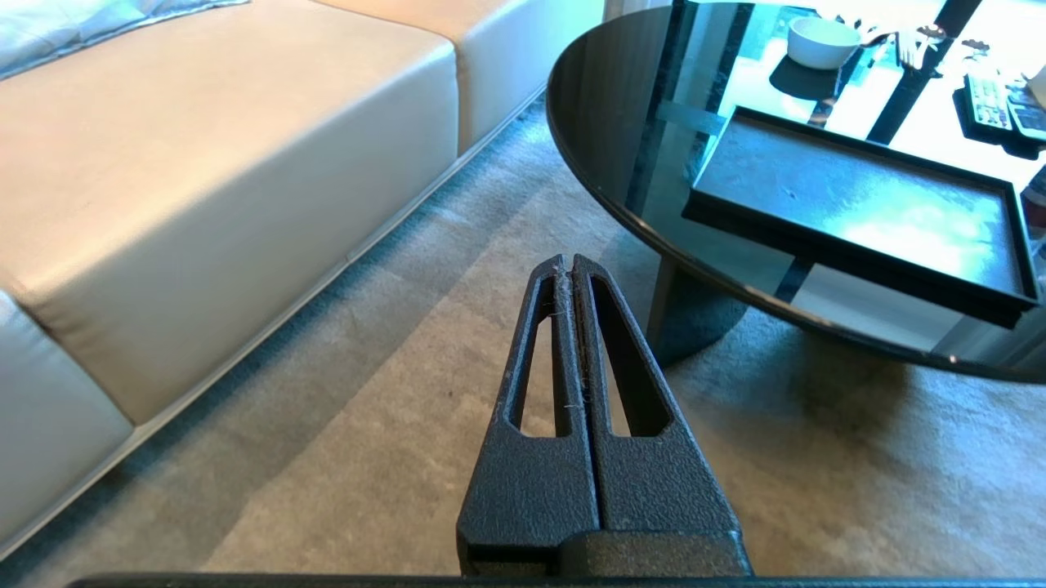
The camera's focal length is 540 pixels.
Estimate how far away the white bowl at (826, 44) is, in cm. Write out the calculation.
Physical size ≈ 10.7 cm
Endpoints: (788, 37), (853, 50)
Size in the image = √((853 − 788)² + (50 − 37)²) = 66 px
Depth = focal length × physical size / size in the image = 540 × 10.7 / 66 = 87.5 cm
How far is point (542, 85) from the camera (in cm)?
148.3
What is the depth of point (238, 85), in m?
0.802
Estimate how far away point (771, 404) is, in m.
0.974
